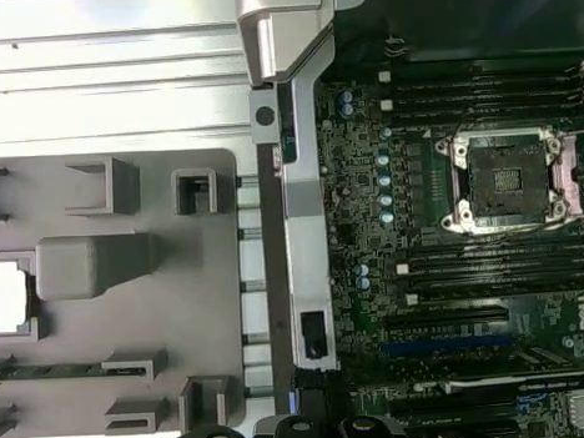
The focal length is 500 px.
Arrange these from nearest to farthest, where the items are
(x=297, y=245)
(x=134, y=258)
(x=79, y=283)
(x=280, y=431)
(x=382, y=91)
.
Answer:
(x=280, y=431), (x=297, y=245), (x=79, y=283), (x=134, y=258), (x=382, y=91)

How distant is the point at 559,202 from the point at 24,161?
39.6cm

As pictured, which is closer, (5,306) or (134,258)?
(134,258)

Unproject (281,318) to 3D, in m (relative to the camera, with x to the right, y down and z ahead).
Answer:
(-0.008, 0.072, 0.359)

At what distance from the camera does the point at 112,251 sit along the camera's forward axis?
0.271 metres

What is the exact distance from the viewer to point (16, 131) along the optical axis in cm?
37.3

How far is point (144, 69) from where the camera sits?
0.375m

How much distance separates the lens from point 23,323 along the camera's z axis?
0.353 meters

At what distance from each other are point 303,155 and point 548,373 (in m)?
0.200

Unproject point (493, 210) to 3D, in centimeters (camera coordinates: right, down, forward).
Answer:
(14.6, -0.6, 35.8)

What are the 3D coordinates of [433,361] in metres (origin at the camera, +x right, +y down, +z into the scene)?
(0.092, 0.093, 0.325)

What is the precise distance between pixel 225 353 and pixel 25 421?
155mm

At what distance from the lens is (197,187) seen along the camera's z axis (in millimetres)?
359

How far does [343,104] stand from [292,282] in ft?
0.622

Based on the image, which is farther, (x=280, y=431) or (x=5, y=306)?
(x=5, y=306)

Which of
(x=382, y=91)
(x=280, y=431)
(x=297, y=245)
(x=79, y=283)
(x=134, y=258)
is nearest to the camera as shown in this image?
(x=280, y=431)

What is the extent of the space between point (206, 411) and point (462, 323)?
0.194 m

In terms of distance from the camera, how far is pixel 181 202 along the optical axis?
33.6 centimetres

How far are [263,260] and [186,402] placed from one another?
11.2 cm

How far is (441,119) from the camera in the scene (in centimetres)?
35.9

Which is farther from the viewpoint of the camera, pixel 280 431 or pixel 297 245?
pixel 297 245

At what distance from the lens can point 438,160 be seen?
14.16 inches

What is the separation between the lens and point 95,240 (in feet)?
0.770
